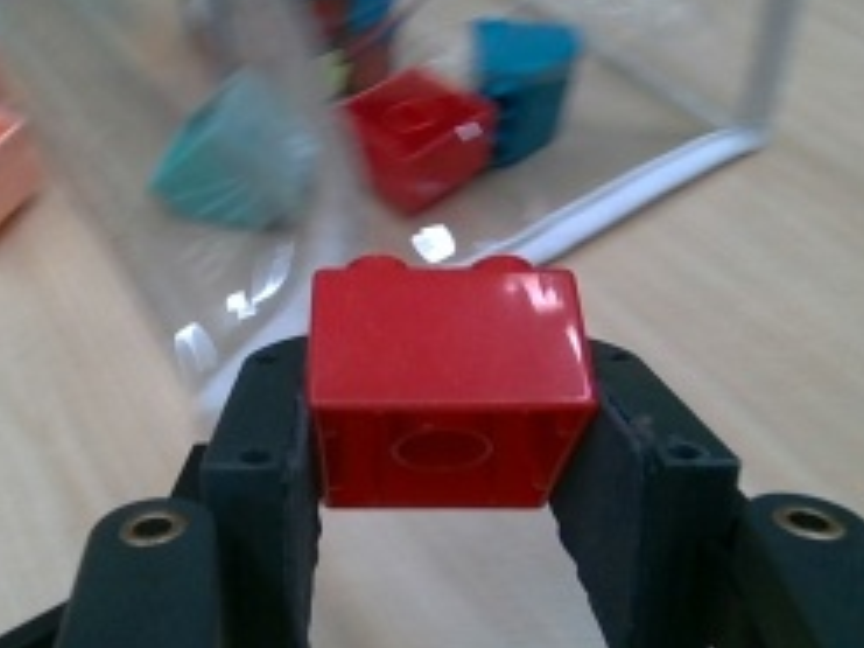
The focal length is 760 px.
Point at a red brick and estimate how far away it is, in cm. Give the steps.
Position in the image: (449, 387)
Endpoints: (309, 381), (592, 381)
Size in the image = 592 - 309 = 283 px
Actual size ≈ 3.1 cm
Depth = focal length · actual size / size in the image = 760 · 3.1 / 283 = 8.3 cm
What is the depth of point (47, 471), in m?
0.162
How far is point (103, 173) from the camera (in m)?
0.221
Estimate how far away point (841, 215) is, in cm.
23.1
